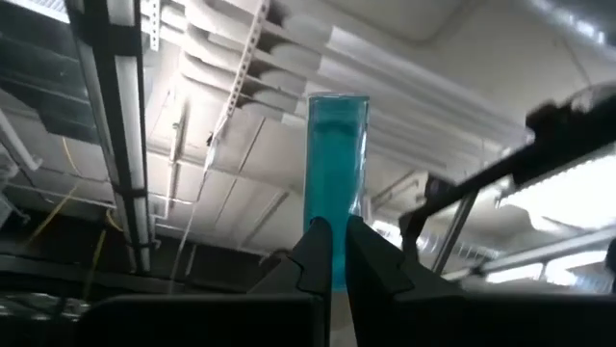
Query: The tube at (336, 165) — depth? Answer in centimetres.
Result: About 10cm.
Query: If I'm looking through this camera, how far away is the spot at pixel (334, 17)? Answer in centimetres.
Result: Its depth is about 173cm.
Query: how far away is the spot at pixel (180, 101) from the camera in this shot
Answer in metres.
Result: It's roughly 2.40m from the lens.
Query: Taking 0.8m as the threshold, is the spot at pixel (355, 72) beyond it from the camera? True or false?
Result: True.
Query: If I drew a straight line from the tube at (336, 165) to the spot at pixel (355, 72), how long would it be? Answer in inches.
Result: Best guess: 56in.
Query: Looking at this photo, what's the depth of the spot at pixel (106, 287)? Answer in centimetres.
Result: The spot at pixel (106, 287) sits about 426cm away.
